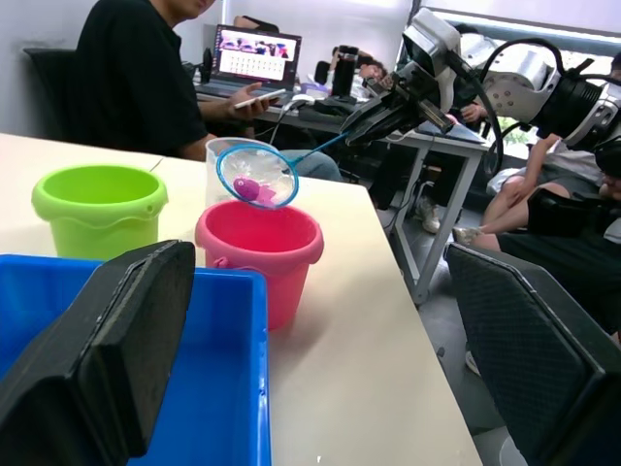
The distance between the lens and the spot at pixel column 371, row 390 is 32 cm.
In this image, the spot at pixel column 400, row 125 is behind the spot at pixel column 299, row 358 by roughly 6 cm.
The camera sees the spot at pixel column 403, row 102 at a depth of 39 cm.
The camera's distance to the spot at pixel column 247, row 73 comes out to 148 cm.
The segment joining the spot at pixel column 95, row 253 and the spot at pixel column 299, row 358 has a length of 22 cm.
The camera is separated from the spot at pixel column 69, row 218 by 35 cm.
